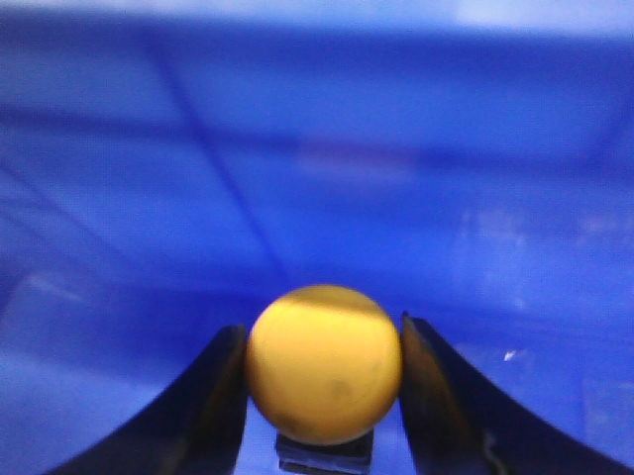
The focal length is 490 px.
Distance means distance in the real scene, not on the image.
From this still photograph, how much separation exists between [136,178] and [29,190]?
4.4 cm

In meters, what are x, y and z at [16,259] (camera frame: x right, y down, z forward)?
(-0.129, 0.015, 0.214)

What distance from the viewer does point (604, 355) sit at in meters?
0.189

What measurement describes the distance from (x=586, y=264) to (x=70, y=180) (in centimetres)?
13.6

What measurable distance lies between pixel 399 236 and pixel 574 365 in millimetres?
112

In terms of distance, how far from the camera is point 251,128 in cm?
9.4

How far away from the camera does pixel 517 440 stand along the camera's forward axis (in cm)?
6.7

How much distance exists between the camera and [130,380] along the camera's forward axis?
0.674 ft

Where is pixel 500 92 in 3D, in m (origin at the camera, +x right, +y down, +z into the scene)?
(0.028, -0.020, 0.074)

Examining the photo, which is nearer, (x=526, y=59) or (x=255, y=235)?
(x=526, y=59)

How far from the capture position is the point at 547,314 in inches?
6.63

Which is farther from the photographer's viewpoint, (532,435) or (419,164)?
(419,164)

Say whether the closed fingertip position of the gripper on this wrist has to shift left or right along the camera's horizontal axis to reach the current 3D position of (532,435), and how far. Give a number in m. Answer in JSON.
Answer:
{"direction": "right", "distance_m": 0.027}

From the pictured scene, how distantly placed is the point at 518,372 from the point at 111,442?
0.539 ft

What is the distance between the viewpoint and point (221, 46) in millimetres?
75

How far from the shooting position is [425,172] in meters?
0.097

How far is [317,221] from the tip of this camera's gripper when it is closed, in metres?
0.035

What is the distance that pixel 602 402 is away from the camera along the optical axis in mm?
184

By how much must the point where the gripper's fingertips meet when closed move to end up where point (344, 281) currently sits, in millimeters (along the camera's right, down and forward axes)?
(8, -12, 56)

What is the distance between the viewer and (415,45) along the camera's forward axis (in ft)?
0.224

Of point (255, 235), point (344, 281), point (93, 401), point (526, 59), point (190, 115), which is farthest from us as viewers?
point (93, 401)

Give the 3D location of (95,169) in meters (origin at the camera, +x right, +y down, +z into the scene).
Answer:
(-0.055, -0.014, 0.123)

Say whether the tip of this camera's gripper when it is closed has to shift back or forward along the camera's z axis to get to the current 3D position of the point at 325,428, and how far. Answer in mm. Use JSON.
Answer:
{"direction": "back", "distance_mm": 18}

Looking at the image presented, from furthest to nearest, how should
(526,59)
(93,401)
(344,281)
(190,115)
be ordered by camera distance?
(93,401) > (344,281) > (190,115) > (526,59)

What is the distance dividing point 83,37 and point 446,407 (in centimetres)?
8.4

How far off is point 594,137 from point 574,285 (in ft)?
0.240

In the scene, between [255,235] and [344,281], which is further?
[344,281]
